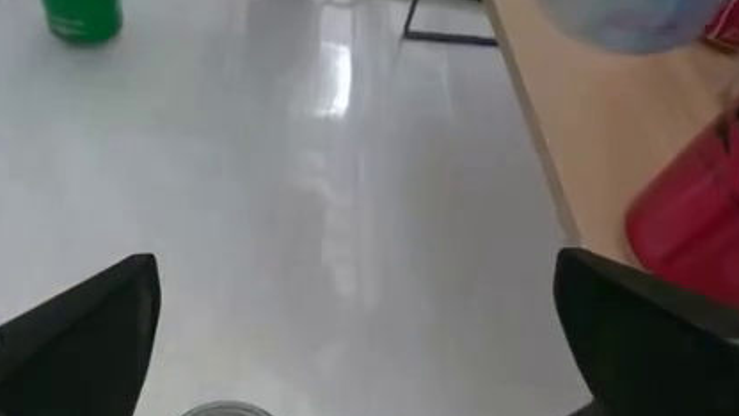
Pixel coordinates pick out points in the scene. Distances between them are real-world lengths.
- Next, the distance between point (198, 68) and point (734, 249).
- 0.42 m.
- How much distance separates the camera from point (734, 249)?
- 0.24 m.
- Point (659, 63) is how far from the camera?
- 0.38 m.
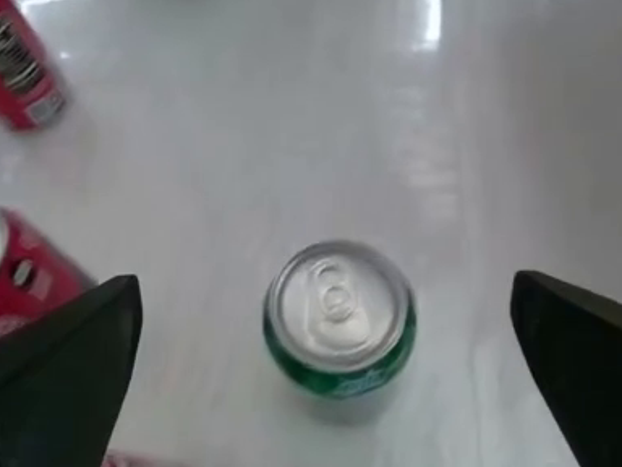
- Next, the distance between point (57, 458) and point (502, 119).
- 0.39 m.
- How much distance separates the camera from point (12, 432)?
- 0.06 m.
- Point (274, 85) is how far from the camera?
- 0.43 m.
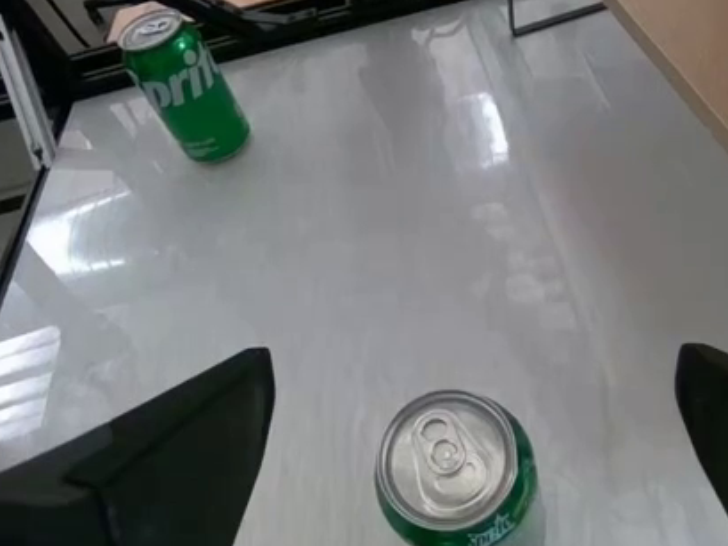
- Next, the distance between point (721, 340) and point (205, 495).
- 0.35 m.
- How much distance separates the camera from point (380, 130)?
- 0.54 m.
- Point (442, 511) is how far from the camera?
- 0.21 m.
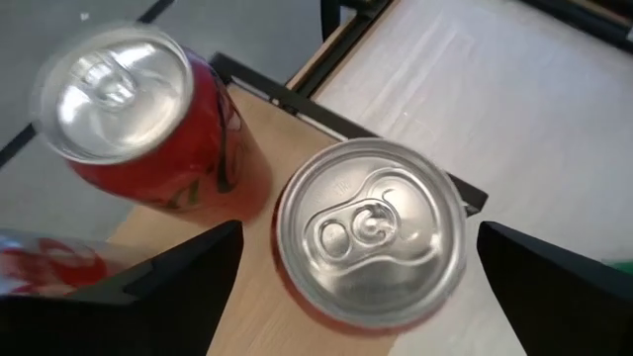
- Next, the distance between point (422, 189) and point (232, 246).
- 0.06 m.
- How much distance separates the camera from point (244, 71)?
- 0.24 m.
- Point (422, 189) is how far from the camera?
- 0.09 m.
